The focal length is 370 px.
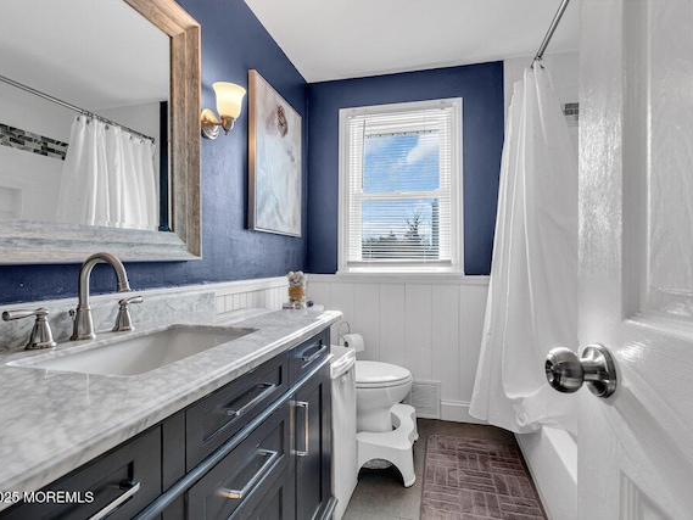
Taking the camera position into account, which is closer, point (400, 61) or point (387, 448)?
point (387, 448)

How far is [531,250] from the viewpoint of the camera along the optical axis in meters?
1.83

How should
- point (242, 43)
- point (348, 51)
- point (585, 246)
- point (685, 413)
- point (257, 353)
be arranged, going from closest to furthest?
point (685, 413)
point (585, 246)
point (257, 353)
point (242, 43)
point (348, 51)

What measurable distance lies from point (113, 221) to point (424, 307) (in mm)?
1946

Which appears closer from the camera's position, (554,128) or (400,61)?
(554,128)

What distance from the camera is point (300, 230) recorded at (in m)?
2.68

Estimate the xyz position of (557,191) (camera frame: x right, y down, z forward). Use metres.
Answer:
(1.06, -0.34, 1.79)

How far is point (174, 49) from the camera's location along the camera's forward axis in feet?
4.89

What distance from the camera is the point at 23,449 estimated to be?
466 millimetres

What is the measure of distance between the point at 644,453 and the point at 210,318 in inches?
55.0

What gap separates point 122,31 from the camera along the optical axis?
128 cm

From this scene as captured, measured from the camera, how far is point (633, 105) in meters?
0.42

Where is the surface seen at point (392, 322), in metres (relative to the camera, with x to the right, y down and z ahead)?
(0.34, 0.45, 2.65)

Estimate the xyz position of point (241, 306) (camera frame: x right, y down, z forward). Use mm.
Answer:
(-547, 244, 1955)

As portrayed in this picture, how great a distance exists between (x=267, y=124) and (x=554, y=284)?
70.5 inches

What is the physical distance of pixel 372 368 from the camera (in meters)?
2.20

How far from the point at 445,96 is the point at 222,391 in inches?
99.1

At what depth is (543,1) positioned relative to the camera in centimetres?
194

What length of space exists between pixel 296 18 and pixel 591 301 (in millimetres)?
2245

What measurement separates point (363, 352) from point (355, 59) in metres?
2.07

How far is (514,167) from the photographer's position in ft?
6.89

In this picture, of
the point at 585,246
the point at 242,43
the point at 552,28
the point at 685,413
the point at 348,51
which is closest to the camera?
the point at 685,413

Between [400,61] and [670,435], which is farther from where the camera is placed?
[400,61]
